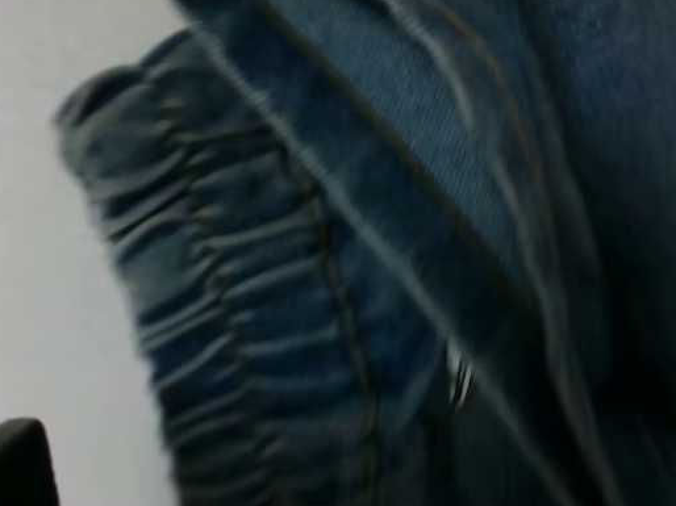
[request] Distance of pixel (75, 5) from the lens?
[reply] Maybe 6.5 in.
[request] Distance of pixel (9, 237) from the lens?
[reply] Maybe 6.4 in.
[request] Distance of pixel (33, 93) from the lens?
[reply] Maybe 6.5 in.
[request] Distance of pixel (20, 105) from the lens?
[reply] Maybe 6.4 in.
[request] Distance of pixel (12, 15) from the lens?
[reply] Maybe 6.4 in.
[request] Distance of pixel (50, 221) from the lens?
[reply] Maybe 6.5 in.
